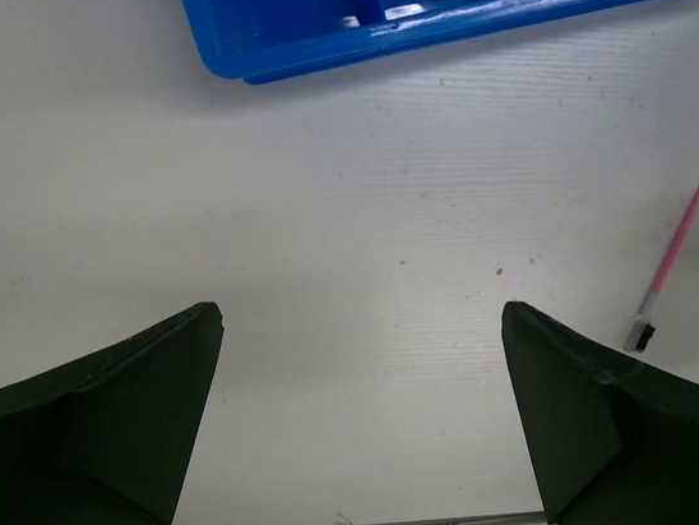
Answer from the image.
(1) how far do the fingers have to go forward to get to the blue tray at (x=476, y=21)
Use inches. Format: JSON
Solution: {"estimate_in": 6.2}
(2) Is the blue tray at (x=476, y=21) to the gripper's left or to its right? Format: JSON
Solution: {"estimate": "right"}
